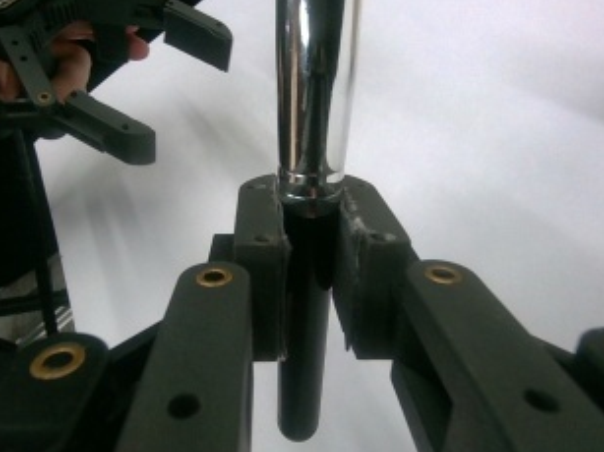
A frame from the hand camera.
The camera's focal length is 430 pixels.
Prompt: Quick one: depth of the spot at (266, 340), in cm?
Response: 8.4 cm

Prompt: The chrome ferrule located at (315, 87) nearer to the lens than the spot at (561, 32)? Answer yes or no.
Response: yes

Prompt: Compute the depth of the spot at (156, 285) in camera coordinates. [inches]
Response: 9.7 in

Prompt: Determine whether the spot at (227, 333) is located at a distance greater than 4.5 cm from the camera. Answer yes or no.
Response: yes

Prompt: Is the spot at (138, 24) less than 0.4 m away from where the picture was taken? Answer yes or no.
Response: yes

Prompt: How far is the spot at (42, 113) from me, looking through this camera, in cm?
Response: 17.2 cm

